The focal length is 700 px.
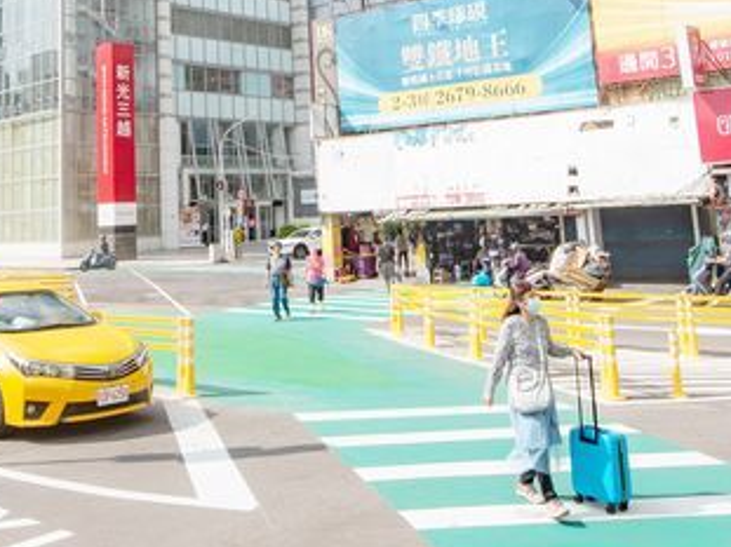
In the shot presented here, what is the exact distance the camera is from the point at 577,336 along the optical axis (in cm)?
1155

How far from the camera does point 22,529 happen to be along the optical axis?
5.24 meters

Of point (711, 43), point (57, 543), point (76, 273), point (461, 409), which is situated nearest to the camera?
point (57, 543)

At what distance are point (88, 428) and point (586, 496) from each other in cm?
556

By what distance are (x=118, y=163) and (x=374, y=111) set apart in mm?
20843

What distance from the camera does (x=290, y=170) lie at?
187 feet

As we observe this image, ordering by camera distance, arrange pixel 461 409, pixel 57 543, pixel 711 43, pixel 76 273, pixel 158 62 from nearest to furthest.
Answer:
pixel 57 543
pixel 461 409
pixel 711 43
pixel 76 273
pixel 158 62

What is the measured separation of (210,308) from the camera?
21765 mm

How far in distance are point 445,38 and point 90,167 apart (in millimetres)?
28101

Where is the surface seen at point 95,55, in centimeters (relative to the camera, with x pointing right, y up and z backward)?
(-1866, 1511, -4512)

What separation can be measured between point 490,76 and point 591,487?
2279cm

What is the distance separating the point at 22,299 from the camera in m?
8.75

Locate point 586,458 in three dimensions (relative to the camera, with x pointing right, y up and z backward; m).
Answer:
(1.73, -1.48, -6.11)

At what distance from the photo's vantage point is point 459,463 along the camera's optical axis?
7146 mm

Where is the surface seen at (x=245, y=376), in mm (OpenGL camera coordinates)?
(-2031, -1713, -11573)

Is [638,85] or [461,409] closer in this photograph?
[461,409]

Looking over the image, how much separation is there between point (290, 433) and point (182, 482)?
6.23 ft

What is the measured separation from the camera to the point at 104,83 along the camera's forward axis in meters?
42.3

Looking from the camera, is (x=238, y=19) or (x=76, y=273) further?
(x=238, y=19)

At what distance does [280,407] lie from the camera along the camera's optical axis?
946cm

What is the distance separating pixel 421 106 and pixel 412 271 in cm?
661

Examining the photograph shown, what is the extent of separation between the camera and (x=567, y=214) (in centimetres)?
2591
